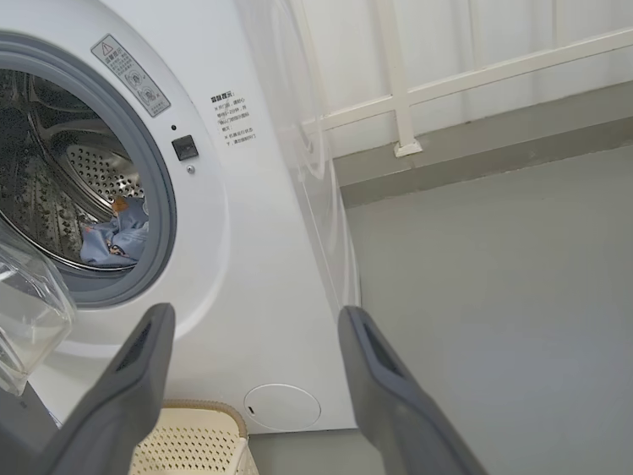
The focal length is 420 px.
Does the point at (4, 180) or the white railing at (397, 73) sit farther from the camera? The white railing at (397, 73)
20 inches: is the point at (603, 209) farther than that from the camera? Yes
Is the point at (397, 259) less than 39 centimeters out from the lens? No
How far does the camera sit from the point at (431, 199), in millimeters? About 1116 millimeters
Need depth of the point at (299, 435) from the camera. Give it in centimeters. About 59.0 centimeters
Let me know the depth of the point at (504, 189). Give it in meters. About 1.065 meters
